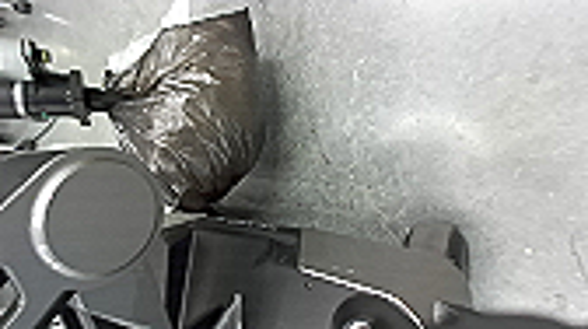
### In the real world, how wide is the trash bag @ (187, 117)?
roughly 22.2 centimetres

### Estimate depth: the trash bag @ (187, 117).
roughly 49.4 centimetres

